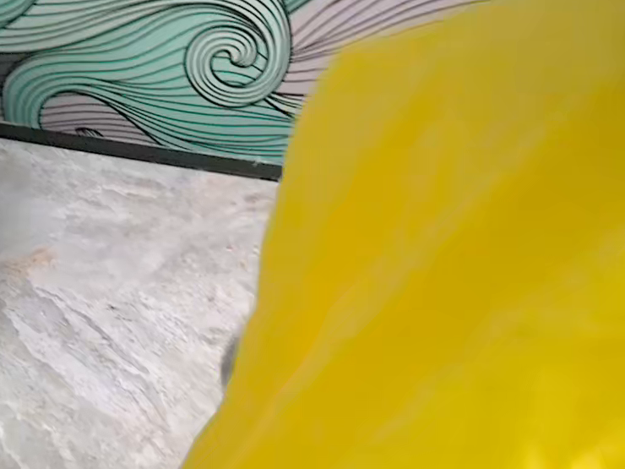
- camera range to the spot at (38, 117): 66.2 centimetres
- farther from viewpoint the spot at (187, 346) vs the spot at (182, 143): the spot at (182, 143)
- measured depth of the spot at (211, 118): 68.7 centimetres
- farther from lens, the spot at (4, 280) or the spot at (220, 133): the spot at (220, 133)
